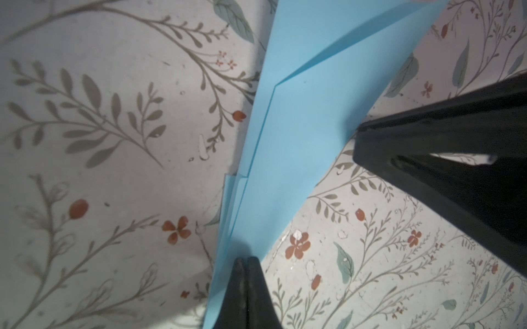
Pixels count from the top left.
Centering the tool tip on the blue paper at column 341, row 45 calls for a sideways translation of 2 inches right.
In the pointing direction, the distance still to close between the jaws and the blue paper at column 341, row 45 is 2 inches.
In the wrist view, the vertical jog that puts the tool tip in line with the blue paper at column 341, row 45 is 4 inches up.
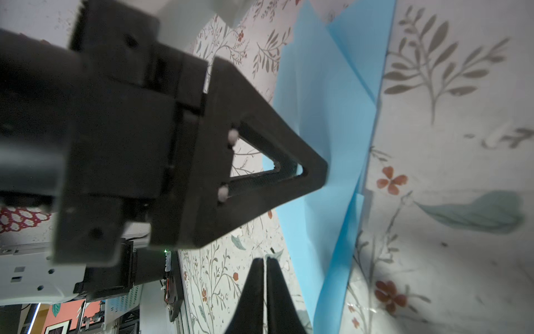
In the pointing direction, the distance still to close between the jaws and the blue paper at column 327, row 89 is 3 inches.
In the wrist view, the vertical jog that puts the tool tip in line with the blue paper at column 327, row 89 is 3 inches up.
